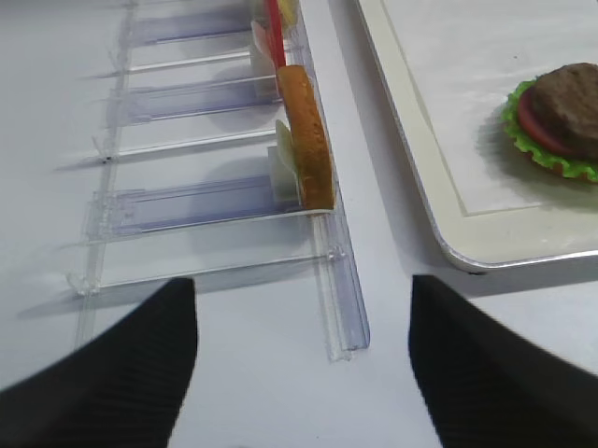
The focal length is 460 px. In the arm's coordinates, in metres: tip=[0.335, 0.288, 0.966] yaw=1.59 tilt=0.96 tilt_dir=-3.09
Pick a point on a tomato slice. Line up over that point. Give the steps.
Tomato slice: pixel (533, 126)
Where the gripper would land: (313, 414)
Error right in the picture: about 0.158 m
Error up in the picture: about 0.179 m
Picture right, in the arm's axes = (cos(yaw), sin(yaw)) = (cos(1.59), sin(1.59)) = (-0.019, 1.000)
Picture up, in the arm's axes = (-sin(yaw), cos(yaw)) = (-1.000, -0.019)
Move = error right * picture right + error up * picture up = 0.158 * (-0.019, 1.000) + 0.179 * (-1.000, -0.019) = (-0.182, 0.155) m
Goal = tip + move = (0.335, 0.288) + (-0.182, 0.155) = (0.153, 0.443) m
Distance to move = sqrt((-0.182)^2 + 0.155^2) = 0.239 m
Lined up to begin with (within 0.02 m)? 0.239 >= 0.02, so no
